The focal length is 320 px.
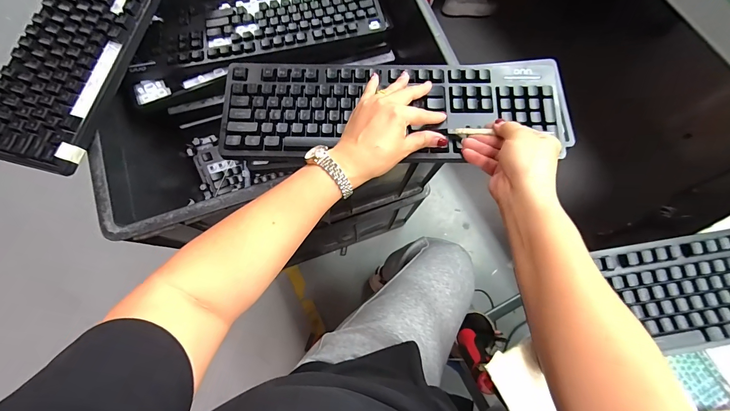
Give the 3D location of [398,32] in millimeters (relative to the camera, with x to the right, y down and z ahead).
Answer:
(64, -336, 619)

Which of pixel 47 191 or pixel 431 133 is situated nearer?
pixel 431 133

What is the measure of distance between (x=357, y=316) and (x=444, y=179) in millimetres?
755

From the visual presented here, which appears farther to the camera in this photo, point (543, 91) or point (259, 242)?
point (543, 91)

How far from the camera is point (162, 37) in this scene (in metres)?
0.525

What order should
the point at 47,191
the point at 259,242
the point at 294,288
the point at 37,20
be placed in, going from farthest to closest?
1. the point at 47,191
2. the point at 294,288
3. the point at 37,20
4. the point at 259,242

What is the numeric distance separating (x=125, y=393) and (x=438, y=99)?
0.423 m

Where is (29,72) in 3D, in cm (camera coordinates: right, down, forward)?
(-45.5, -17.9, 43.1)

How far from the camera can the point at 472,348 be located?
53.8 cm

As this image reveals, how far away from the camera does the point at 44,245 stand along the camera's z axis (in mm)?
1670

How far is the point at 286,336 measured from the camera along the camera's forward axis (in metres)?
1.050

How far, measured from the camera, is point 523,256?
30.9cm

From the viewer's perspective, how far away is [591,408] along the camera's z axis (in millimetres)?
238

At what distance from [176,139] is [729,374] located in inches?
37.17

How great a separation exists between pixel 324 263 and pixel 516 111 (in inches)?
32.82

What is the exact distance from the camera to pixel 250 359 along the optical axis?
3.381 ft

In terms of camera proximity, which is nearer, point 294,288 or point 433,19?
point 433,19

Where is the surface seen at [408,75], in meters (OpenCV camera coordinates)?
(0.057, -0.170, 0.419)

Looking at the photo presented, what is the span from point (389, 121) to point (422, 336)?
340 mm

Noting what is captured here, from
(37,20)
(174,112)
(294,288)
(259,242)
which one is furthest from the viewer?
(294,288)

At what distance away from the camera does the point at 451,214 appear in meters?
1.155

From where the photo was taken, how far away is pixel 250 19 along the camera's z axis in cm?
53.6

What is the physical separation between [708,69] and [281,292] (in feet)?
6.606
